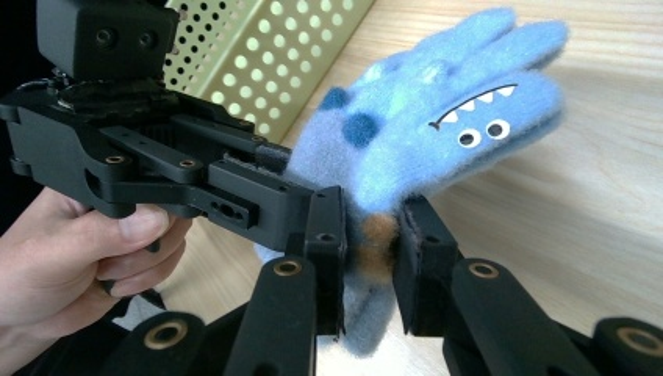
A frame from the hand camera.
1. Is the surface at [333, 124] or the surface at [277, 159] the nearer one?
[a] the surface at [333, 124]
[b] the surface at [277, 159]
[a]
2. What distance is the glove @ [437, 124] from the camera at?
[a] 6.7 inches
[b] 3.5 inches
[b]
3. does the surface at [501, 315] sit closer to the lens than the surface at [563, 209] does
[a] No
[b] Yes
[b]
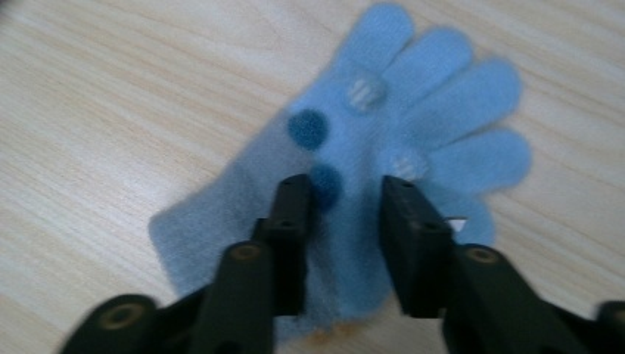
4. Is the surface at [437, 288] or the surface at [504, 109] the nearer one?
[a] the surface at [504, 109]
[b] the surface at [437, 288]
[b]
5. What distance is the surface at [445, 114] from the camera at?
[a] 9.3 inches
[b] 43.0 inches
[c] 4.3 inches
[d] 20.0 inches
[c]
6. does the surface at [232, 118] sit closer to the lens than the dotted glove @ [354, 183] does
[a] Yes
[b] No
[b]
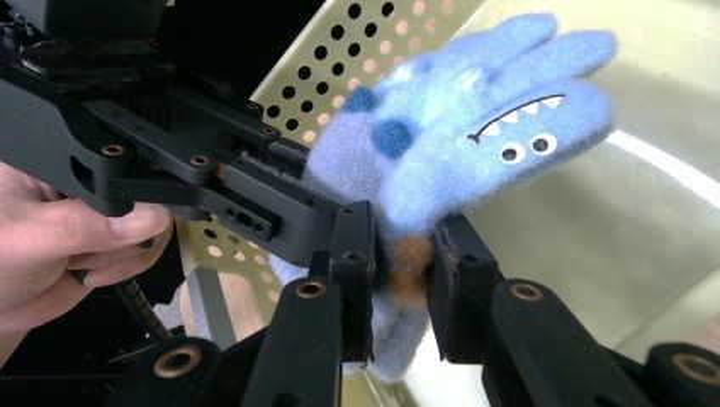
7. Is the cuff @ [406, 280] or the surface at [364, 180] the nearer one?
[a] the cuff @ [406, 280]
[b] the surface at [364, 180]
[a]
8. What distance is the surface at [471, 273] from the camera at?
[a] 0.8 inches
[b] 1.2 inches
[c] 2.7 inches
[d] 1.8 inches
[c]
9. does the surface at [702, 324] sit closer to the lens than the surface at [556, 189] does
[a] No
[b] Yes
[b]
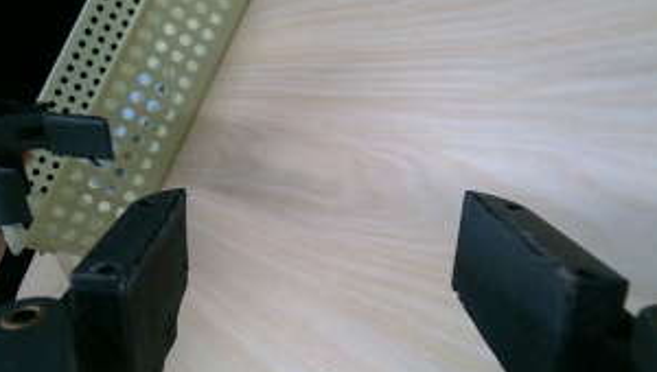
10. Is the basket @ [152, 77] or the surface at [537, 29] the nearer one?
[a] the surface at [537, 29]
[b] the basket @ [152, 77]
[a]
11. What distance is the surface at [86, 239] from the camera at?
[a] 30.5 inches
[b] 14.0 inches
[b]
12. does the surface at [64, 276] sit closer to the lens than the surface at [323, 51] does
[a] Yes
[b] No
[b]
